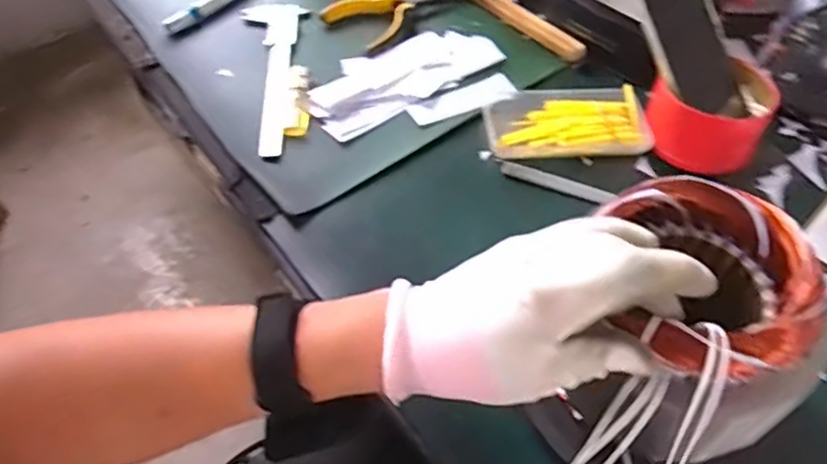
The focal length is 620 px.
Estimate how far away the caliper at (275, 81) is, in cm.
62.5
